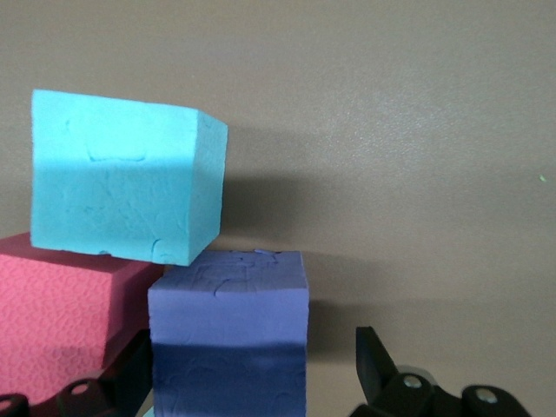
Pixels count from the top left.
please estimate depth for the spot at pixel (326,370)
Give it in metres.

0.187 metres

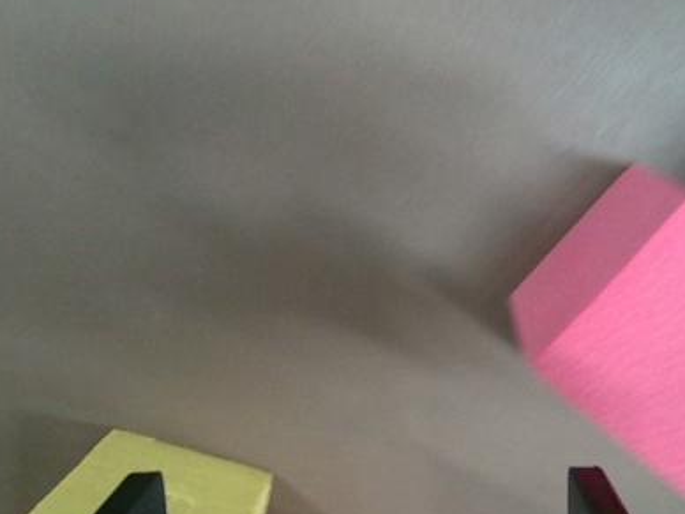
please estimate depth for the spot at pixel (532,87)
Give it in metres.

0.210 metres

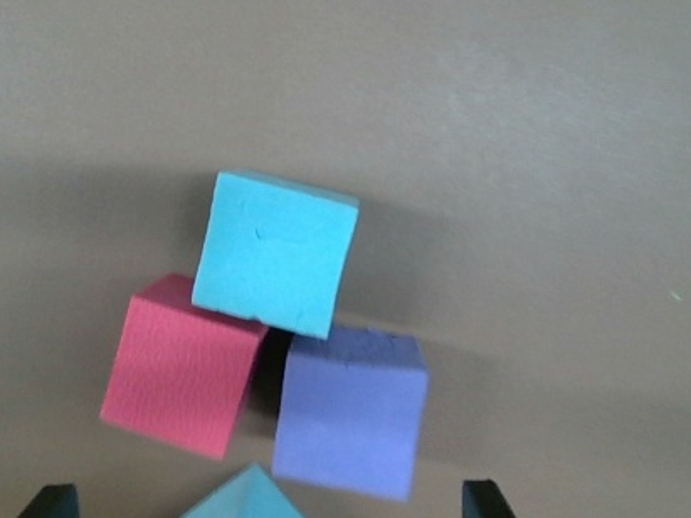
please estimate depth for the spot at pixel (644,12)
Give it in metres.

0.306 metres

